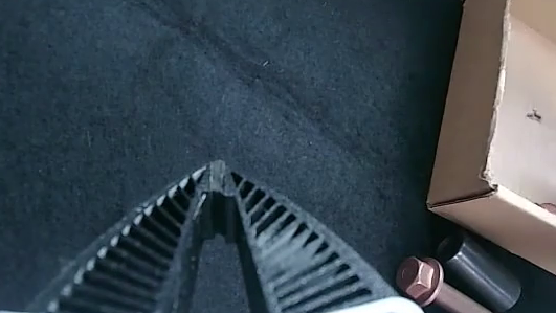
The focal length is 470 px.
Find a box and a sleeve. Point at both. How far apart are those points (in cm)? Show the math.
Box: pixel (467, 109), depth ≈ 22.1 cm
Sleeve: pixel (477, 270), depth ≈ 19.5 cm
Difference across the image ≈ 6.6 cm
Depth difference = 22.1 − 19.5 = 2.6 cm
Total distance = √(difference across the image² + depth difference²) = √(6.6² + 2.6²) = 7.1 cm
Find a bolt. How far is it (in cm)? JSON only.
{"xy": [462, 302], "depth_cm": 18.8}
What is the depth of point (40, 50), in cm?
17.5
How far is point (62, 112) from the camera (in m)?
0.169
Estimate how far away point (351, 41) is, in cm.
23.5
